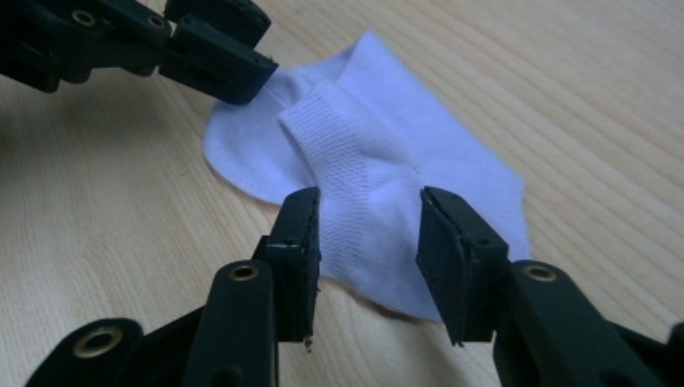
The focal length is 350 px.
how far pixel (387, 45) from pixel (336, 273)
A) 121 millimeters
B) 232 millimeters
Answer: A
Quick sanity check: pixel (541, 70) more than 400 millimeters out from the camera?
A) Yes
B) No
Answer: B
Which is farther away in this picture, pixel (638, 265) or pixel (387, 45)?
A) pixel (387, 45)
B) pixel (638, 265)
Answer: A
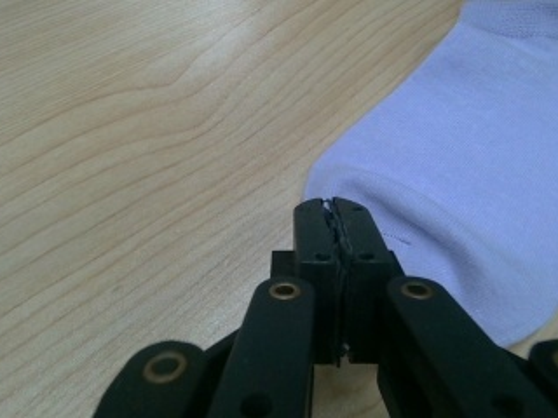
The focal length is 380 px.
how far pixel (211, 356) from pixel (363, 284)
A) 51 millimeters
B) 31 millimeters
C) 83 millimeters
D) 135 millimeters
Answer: B
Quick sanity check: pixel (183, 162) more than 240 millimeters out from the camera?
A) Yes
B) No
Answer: B
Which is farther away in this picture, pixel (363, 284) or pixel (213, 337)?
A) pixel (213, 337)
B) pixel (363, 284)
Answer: A
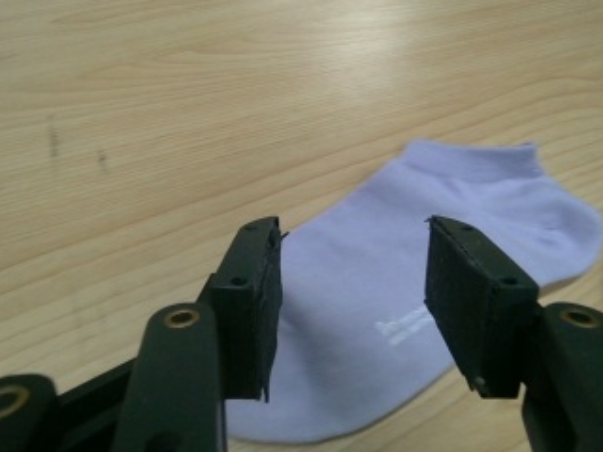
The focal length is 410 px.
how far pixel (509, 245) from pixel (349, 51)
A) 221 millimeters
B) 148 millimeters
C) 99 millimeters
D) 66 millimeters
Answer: B
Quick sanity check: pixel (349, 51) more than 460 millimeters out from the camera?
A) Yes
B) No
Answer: B
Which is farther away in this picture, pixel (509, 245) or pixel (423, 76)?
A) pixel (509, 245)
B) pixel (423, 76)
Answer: B
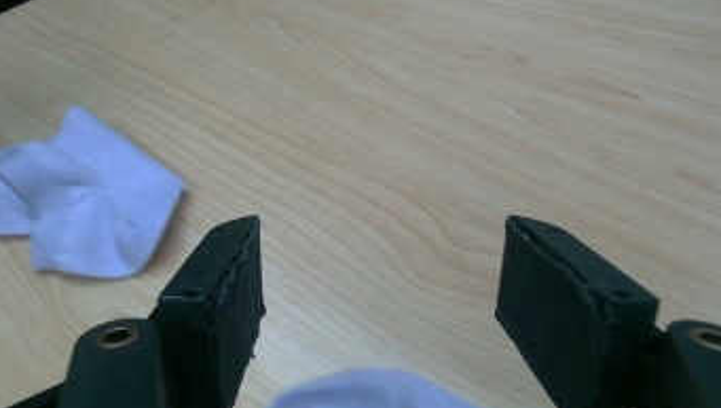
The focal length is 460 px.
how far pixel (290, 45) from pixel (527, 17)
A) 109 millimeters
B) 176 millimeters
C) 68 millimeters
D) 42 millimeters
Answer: B
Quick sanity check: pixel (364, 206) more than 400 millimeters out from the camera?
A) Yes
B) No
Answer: B
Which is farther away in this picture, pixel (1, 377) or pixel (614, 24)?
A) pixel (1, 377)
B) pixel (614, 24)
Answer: B
